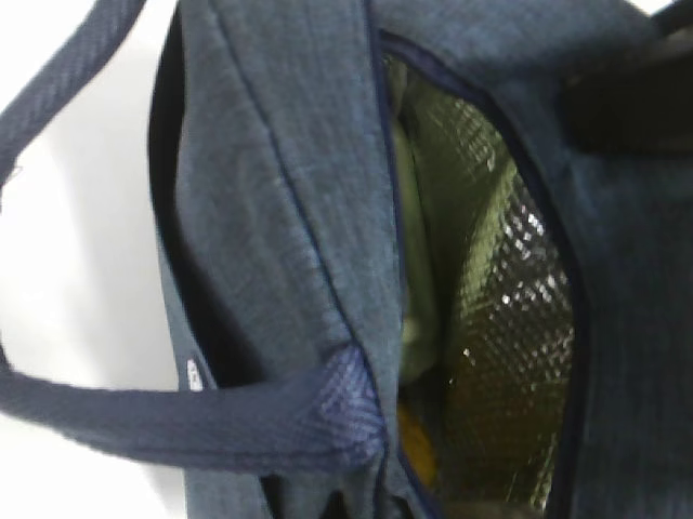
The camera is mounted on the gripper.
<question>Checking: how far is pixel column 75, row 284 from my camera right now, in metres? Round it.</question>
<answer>About 0.32 m</answer>
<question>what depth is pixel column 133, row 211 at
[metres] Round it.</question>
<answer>About 0.35 m</answer>
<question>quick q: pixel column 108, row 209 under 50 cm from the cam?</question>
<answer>Yes</answer>
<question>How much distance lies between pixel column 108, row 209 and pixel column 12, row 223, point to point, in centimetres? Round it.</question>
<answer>About 5 cm</answer>
